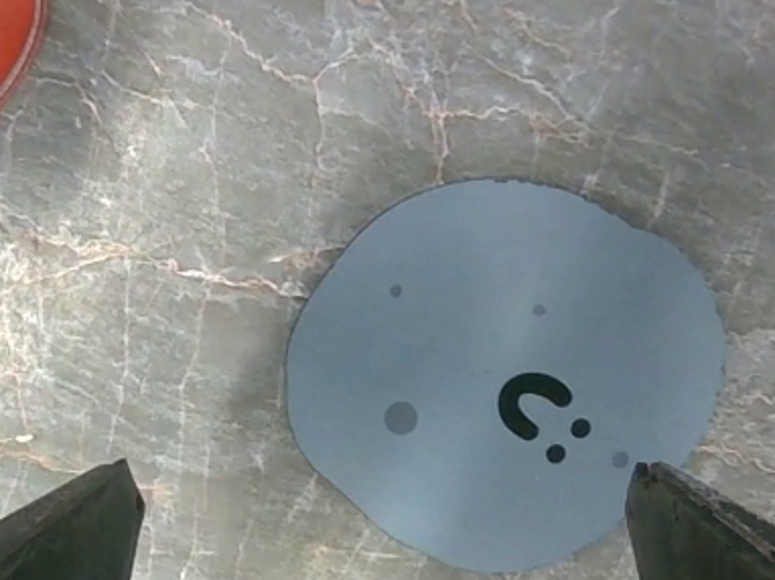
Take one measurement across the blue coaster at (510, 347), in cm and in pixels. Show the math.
Physical size: about 8.1 cm
Edges: (370, 518), (628, 226)
Apparent size = sqrt((628 - 370)^2 + (518 - 226)^2) = 390 px
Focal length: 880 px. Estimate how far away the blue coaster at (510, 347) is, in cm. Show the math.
Depth = focal length * physical size / apparent size = 880 * 8.1 / 390 = 18.3 cm
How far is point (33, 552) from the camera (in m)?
0.106
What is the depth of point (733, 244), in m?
0.178
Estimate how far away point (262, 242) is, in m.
0.176
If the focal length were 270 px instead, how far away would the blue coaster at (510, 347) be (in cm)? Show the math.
Depth = focal length * physical size / apparent size = 270 * 8.1 / 390 = 5.6 cm
